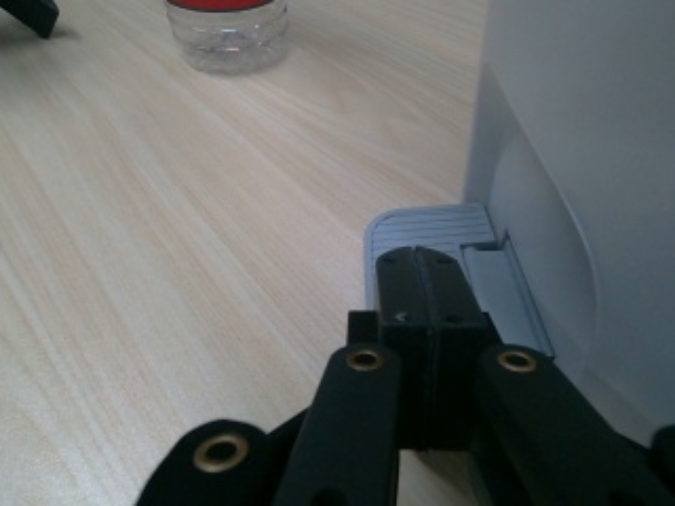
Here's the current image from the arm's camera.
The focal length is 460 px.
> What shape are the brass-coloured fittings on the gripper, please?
Round, like rings
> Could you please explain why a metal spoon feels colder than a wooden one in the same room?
Metal conducts heat away from your hand faster than wood does, so it feels colder.
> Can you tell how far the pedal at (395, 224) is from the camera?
Approximately 11.9 cm.
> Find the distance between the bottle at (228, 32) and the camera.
Approximately 24.3 cm.
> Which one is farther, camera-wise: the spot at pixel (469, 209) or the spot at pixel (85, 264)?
The spot at pixel (85, 264).
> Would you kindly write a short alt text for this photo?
A black robot gripper reaches over a grey pedal at the base of a pale bin on a wood-grain table.
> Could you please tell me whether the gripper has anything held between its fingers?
No, nothing between them
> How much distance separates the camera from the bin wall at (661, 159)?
Approximately 5.0 cm.
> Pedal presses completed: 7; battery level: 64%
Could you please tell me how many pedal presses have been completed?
7 pedal presses have been completed.
